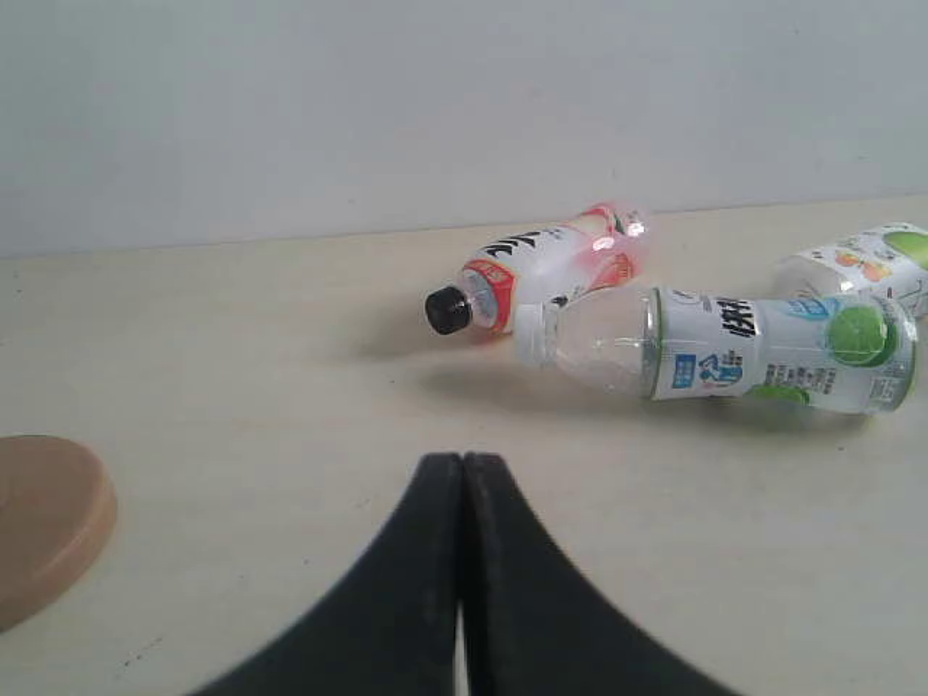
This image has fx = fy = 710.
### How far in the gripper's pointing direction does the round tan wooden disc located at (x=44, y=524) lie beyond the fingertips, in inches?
7.5 inches

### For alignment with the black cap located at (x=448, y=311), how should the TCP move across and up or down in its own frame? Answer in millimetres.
Left 11 millimetres, down 92 millimetres

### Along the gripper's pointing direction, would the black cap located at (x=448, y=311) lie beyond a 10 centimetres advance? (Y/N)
Y

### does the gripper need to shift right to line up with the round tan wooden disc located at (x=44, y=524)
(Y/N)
N

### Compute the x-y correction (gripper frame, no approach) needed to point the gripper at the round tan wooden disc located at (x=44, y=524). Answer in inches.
Left 8.0 inches, down 5.7 inches

